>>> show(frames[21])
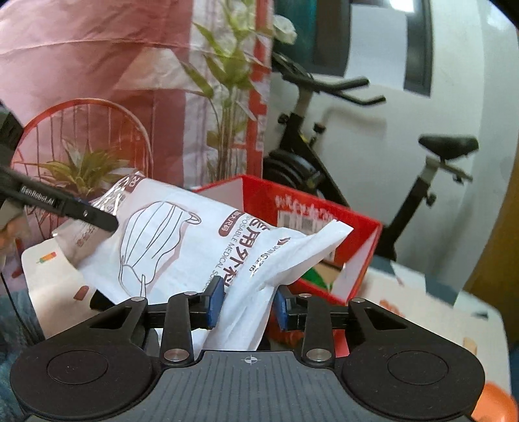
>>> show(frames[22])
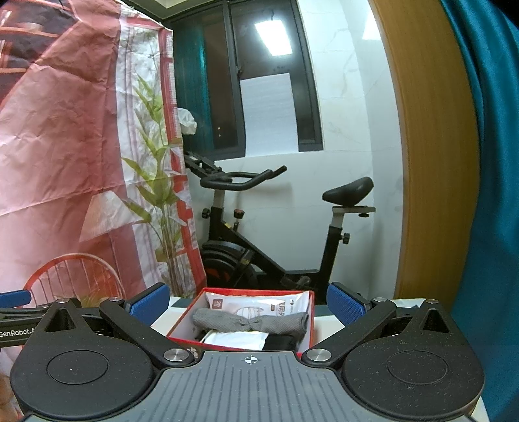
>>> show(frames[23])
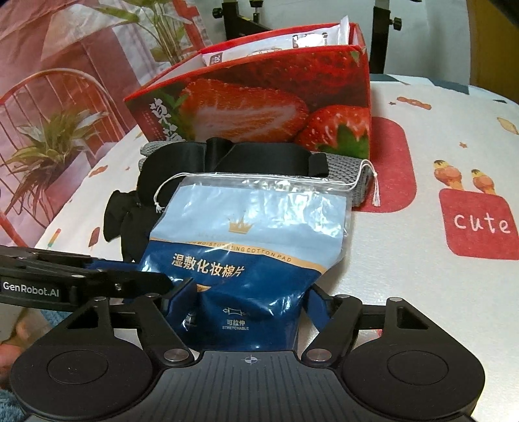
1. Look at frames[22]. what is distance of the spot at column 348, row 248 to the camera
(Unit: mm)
1346 mm.
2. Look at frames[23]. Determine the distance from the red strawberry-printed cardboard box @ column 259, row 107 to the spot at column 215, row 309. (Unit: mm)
195 mm.
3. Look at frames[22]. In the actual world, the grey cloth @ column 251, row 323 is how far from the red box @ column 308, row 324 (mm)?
153 mm.
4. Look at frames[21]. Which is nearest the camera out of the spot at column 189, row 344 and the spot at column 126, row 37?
The spot at column 189, row 344.
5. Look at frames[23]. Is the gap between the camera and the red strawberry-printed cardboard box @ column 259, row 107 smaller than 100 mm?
No.
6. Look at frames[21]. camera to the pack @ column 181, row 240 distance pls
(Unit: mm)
172 mm.
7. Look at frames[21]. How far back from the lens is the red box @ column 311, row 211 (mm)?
442 mm.
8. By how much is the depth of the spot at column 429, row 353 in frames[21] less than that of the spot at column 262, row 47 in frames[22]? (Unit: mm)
1250 mm.
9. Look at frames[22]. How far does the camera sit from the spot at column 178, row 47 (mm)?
1492 mm.
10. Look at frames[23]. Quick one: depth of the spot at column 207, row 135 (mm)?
281 mm.
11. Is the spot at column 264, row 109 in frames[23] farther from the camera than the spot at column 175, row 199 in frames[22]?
No.
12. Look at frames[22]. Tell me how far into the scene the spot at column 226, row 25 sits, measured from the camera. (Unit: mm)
1298 mm.
